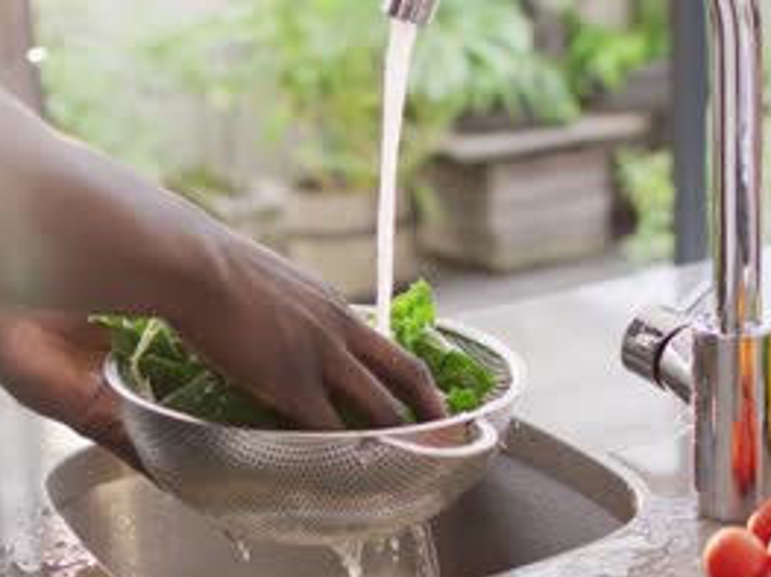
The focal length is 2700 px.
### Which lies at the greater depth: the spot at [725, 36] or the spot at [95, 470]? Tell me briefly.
I think the spot at [95, 470].

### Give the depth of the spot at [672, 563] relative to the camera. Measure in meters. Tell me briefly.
Roughly 1.4 metres from the viewpoint.

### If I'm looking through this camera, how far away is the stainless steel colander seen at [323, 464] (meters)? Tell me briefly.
Looks like 1.4 metres.

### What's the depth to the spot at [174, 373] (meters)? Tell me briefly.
I'd estimate 1.5 metres.

